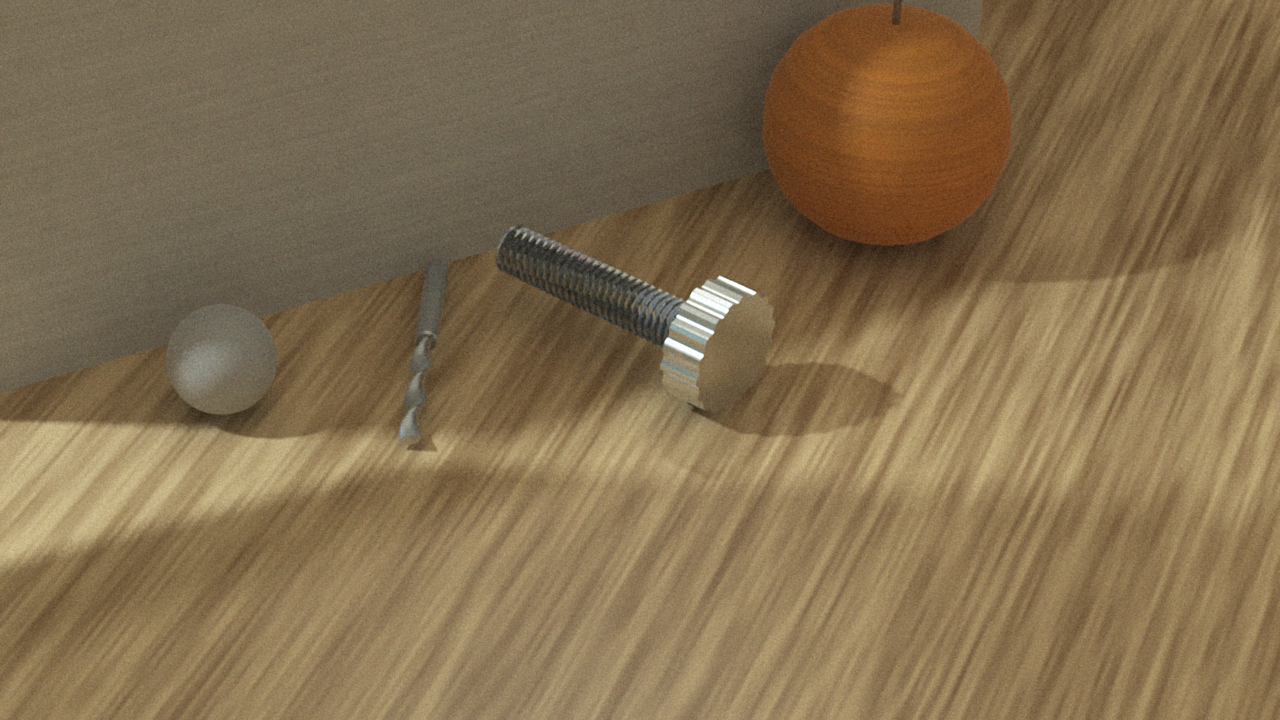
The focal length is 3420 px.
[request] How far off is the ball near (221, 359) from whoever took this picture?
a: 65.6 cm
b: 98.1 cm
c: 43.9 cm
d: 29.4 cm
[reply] b: 98.1 cm
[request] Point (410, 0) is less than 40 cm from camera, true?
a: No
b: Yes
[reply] a: No
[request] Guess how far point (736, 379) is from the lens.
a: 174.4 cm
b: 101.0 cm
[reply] b: 101.0 cm
